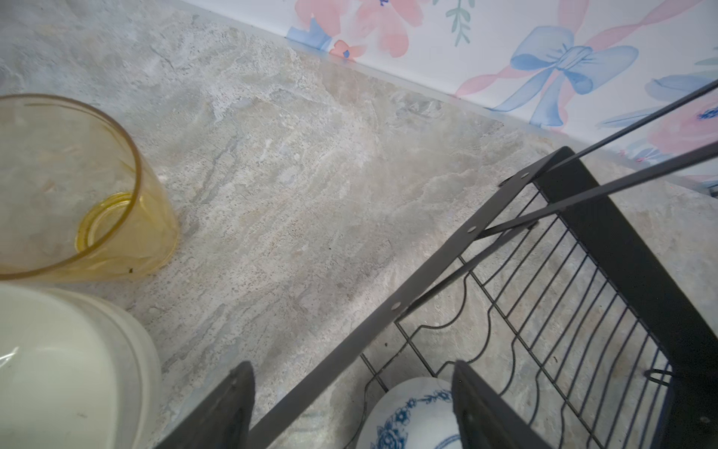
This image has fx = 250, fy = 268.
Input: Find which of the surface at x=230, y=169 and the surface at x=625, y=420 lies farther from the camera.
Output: My answer is the surface at x=625, y=420.
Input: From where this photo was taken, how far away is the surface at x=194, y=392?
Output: 179 millimeters.
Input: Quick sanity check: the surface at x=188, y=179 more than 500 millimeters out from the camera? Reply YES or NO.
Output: NO.
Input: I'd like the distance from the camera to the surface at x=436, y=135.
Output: Its depth is about 309 millimeters.
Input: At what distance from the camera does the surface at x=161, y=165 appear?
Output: Depth: 213 millimeters.
